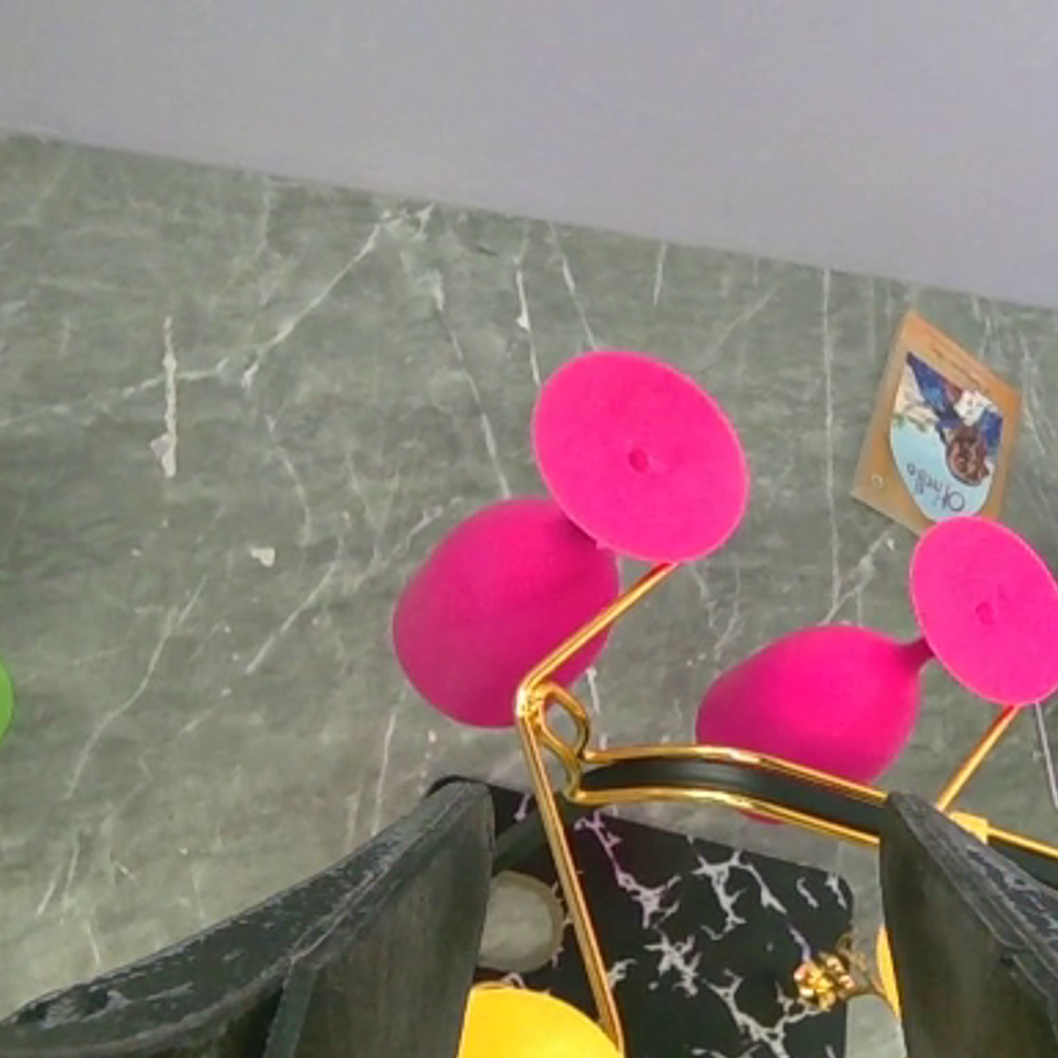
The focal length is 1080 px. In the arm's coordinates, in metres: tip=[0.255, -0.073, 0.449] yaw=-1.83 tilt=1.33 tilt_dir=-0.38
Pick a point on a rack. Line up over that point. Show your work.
Rack: at (724, 784)
Where the gripper would land: (295, 1055)
Offset right in the picture: about 0.085 m
Offset up in the picture: about 0.064 m
Picture right, in the arm's axes = (cos(yaw), sin(yaw)) = (cos(-1.83), sin(-1.83)) = (-0.256, -0.967)
Picture up, in the arm's axes = (-sin(yaw), cos(yaw)) = (0.967, -0.256)
Move = offset right * picture right + offset up * picture up = 0.085 * (-0.256, -0.967) + 0.064 * (0.967, -0.256) = (0.040, -0.099) m
New position = tip + move = (0.255, -0.073) + (0.040, -0.099) = (0.295, -0.172) m
Length of the move = sqrt(0.040^2 + (-0.099)^2) = 0.107 m
Lined up before the move (within 0.02 m)? 0.107 >= 0.02, so no
